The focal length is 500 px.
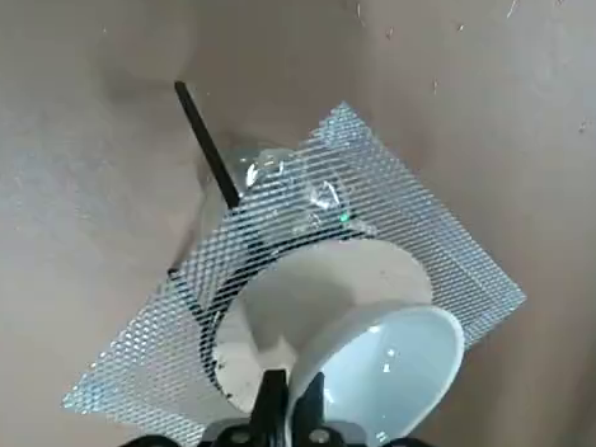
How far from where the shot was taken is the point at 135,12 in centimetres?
22.3

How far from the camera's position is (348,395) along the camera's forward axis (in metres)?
0.158

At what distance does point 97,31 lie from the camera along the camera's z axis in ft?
0.728

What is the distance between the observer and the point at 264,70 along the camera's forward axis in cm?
25.3

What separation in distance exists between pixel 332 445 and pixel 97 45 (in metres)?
0.200

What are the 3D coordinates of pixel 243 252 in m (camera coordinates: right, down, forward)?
(-0.016, 0.009, 0.152)

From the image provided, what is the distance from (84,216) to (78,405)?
12.9 centimetres

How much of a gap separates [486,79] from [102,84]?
21.6 centimetres

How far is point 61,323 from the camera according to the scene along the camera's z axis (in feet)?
0.934

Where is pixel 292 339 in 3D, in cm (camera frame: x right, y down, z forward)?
(-0.2, 4.0, 16.9)

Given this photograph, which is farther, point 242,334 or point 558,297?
point 558,297

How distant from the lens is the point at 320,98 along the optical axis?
0.269m

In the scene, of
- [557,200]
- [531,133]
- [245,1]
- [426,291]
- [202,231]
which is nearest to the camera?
[426,291]

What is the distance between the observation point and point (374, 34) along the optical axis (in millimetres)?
262

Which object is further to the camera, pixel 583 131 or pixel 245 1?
pixel 583 131

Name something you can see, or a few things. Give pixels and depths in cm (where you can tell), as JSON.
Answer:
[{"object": "small white crucible", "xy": [338, 333], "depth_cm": 13.8}, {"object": "wire-mesh stand", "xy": [422, 231]}]

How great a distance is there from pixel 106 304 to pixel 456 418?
1.167ft

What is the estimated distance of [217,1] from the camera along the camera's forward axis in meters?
0.232
